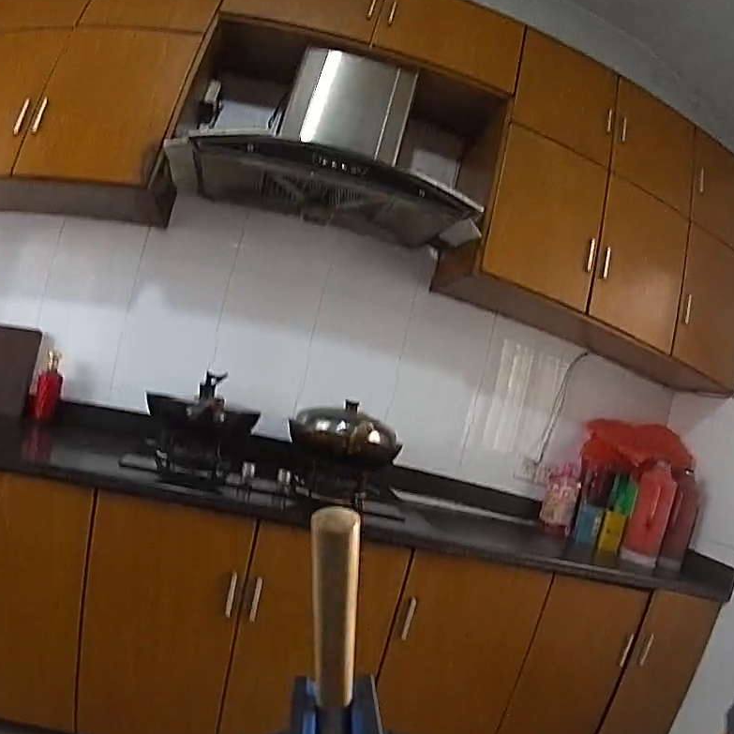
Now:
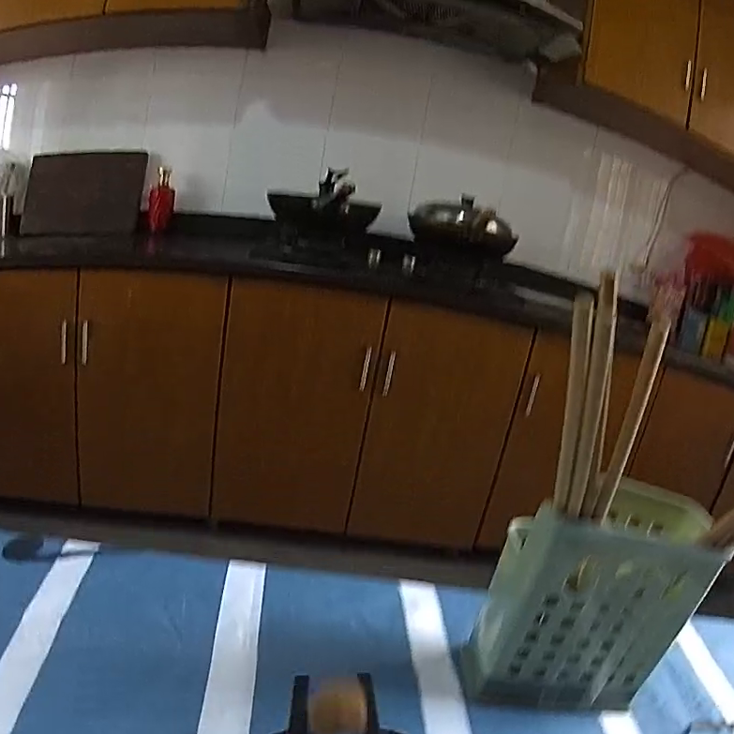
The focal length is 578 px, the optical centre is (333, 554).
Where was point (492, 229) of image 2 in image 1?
[374, 438]
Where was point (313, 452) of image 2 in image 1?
[178, 676]
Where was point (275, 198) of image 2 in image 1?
[154, 399]
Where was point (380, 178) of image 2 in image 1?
[267, 376]
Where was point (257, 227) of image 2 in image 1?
[141, 422]
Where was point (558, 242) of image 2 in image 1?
[448, 440]
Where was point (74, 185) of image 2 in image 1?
out of view
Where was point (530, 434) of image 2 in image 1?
[406, 657]
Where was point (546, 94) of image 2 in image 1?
[443, 283]
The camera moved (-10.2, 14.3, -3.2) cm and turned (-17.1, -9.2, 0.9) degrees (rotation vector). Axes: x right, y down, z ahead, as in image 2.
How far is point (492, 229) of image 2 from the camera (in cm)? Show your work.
Match in image 1: (374, 438)
Lens distortion: too large to triangulate
Depth ≈ 131.6 cm
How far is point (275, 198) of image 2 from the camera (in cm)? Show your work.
Match in image 1: (154, 399)
Lens distortion: too large to triangulate
Depth ≈ 129.5 cm
